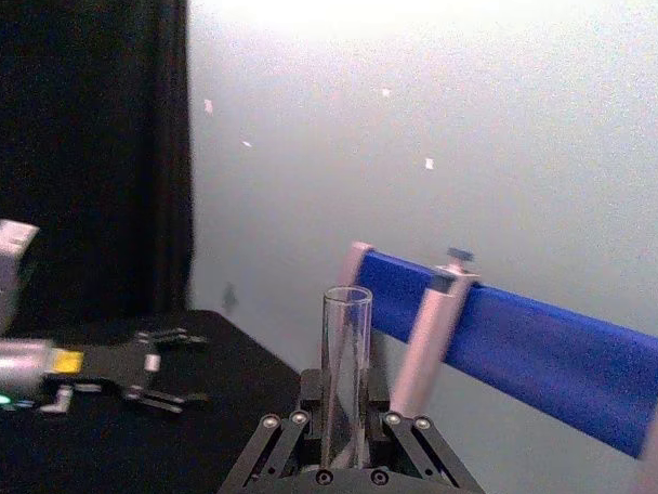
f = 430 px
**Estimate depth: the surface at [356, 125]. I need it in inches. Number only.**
22.7

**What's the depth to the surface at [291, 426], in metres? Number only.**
0.130

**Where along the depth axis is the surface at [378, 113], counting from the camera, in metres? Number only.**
0.546

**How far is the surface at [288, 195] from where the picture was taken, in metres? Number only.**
0.712

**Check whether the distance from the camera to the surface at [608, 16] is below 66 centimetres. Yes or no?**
Yes

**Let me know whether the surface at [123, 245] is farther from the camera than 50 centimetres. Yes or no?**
Yes

